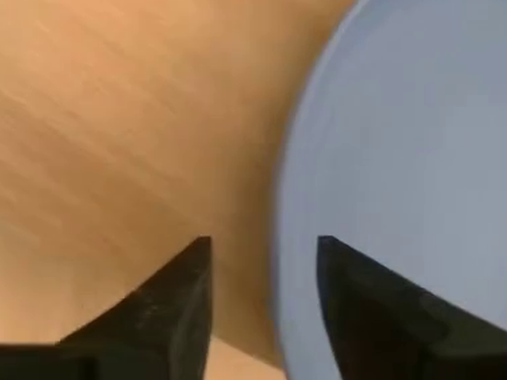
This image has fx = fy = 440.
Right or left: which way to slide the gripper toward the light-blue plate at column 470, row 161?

Right

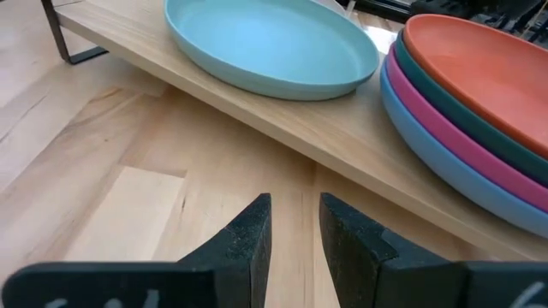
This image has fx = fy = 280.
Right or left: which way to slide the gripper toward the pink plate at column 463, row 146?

Right

